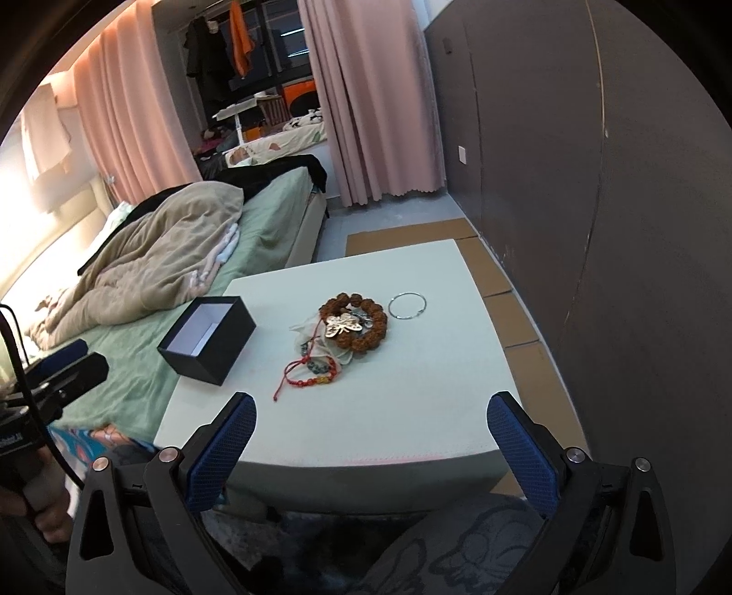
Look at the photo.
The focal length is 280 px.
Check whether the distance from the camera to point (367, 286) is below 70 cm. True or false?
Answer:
true
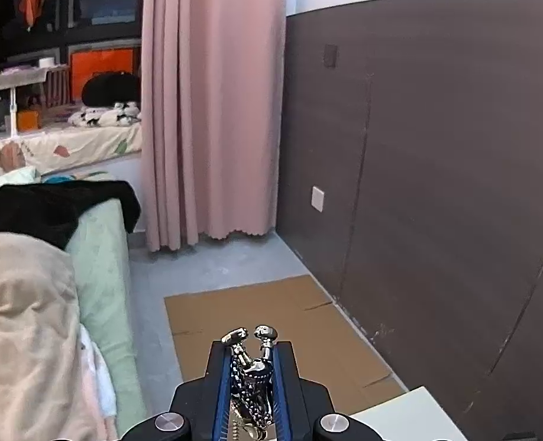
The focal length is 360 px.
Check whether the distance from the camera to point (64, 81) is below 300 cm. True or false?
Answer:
true
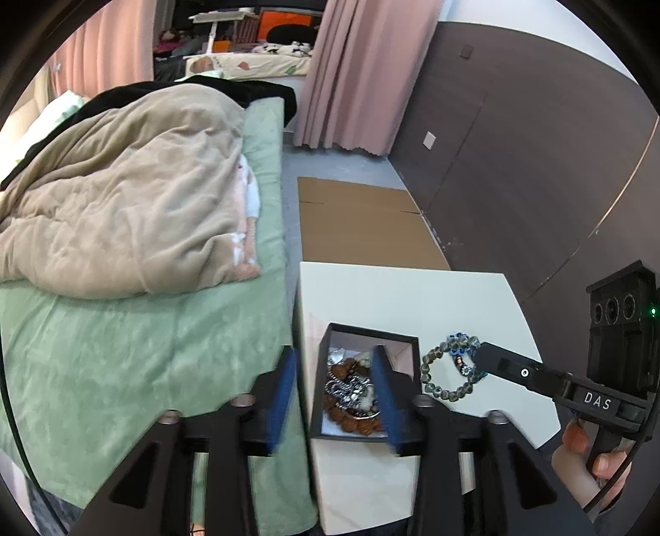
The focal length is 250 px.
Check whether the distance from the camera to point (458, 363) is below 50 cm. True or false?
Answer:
true
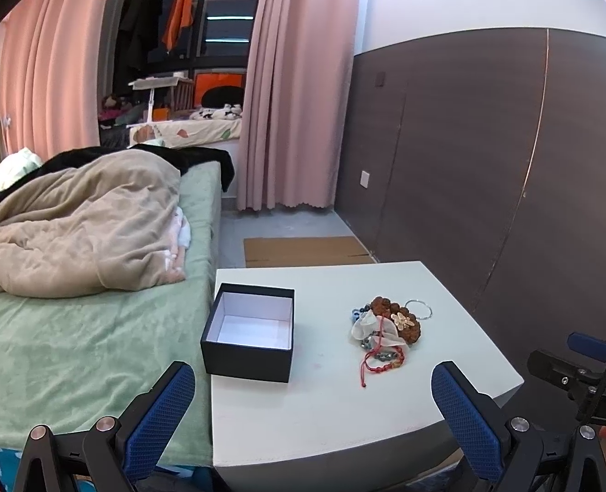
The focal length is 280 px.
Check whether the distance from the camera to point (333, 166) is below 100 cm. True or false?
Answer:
false
